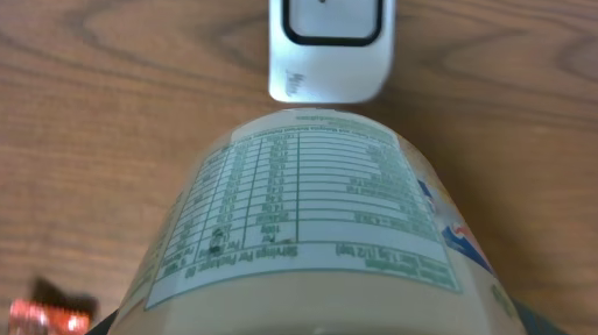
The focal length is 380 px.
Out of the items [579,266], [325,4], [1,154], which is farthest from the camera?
[579,266]

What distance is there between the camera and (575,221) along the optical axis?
1.119ft

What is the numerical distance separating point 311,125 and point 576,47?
410 millimetres

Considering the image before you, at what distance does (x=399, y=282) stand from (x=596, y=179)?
15.74 inches

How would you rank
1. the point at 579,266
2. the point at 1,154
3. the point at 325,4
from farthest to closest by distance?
the point at 579,266
the point at 1,154
the point at 325,4

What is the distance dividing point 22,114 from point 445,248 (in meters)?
0.352

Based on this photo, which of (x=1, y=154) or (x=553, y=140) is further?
(x=553, y=140)

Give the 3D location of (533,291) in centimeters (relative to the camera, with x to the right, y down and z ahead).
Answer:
(20.6, 10.9, 32.7)

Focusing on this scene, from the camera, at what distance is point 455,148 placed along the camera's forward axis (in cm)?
34.0

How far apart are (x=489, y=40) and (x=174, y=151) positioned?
31.0cm

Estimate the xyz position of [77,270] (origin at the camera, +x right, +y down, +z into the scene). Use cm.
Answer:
(-17.1, 8.0, 29.2)

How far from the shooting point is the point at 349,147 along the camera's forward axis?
0.077 metres

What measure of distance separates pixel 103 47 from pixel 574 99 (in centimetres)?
43.6

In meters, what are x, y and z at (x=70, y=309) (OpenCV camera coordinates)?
(-0.174, 0.109, 0.287)

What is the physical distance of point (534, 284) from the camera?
0.328m

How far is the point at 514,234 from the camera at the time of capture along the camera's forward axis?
1.093ft

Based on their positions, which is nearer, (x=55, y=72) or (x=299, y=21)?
(x=299, y=21)

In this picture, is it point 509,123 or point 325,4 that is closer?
point 325,4

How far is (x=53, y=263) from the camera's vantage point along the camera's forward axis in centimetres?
29.1

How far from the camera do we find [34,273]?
0.289m

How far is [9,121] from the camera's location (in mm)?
304

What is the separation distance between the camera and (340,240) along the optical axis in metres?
0.056

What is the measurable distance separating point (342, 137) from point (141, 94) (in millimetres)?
282
